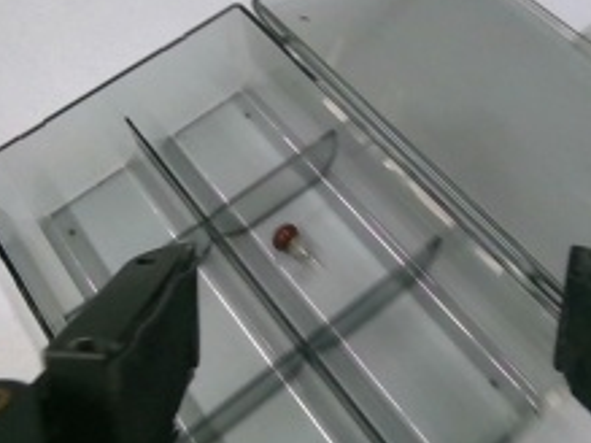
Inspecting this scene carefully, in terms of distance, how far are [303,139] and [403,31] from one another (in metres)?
0.076

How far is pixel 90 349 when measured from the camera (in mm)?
69

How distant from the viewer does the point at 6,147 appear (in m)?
0.214

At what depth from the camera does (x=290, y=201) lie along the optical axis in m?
0.240

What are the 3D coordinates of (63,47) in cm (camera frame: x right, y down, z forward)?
(-11.5, -8.6, 29.8)

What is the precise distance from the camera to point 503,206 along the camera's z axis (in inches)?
9.12

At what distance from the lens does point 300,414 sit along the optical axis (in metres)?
0.203

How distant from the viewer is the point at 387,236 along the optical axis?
22.7cm

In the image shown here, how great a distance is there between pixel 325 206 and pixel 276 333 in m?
0.055

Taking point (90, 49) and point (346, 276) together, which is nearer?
point (346, 276)

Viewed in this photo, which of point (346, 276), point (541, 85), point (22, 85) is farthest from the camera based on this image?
point (22, 85)

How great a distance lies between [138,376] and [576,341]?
68 mm

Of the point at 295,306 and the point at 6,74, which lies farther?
the point at 6,74

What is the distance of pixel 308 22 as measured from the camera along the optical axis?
0.937ft

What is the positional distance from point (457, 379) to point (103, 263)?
144 mm

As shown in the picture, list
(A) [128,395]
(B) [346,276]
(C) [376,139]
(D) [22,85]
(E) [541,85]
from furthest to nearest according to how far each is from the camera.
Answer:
1. (D) [22,85]
2. (E) [541,85]
3. (B) [346,276]
4. (C) [376,139]
5. (A) [128,395]

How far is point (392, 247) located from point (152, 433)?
6.24 inches

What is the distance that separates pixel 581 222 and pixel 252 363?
13.8 cm

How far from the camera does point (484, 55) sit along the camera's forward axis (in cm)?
26.5

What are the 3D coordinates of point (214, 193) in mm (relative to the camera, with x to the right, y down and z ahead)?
(-34, -12, 248)

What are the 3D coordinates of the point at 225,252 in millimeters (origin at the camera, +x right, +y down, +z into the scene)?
(-27, 12, 232)

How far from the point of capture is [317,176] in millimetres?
240

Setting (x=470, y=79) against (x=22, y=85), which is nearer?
(x=470, y=79)
